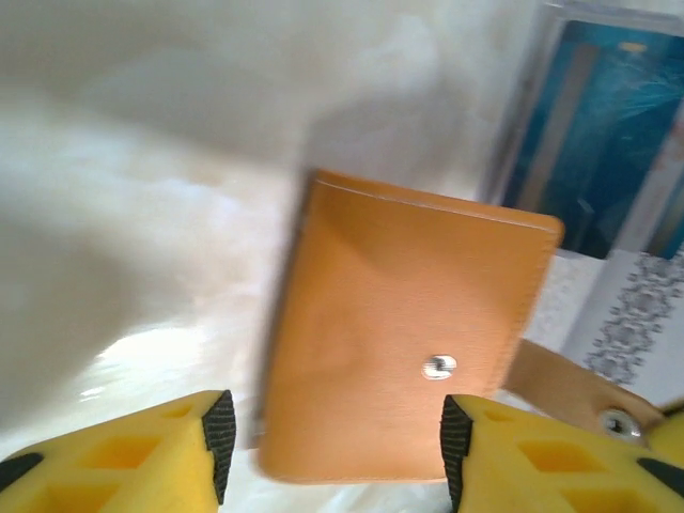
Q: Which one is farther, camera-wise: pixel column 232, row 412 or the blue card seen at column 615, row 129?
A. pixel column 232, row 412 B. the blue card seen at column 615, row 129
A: B. the blue card seen at column 615, row 129
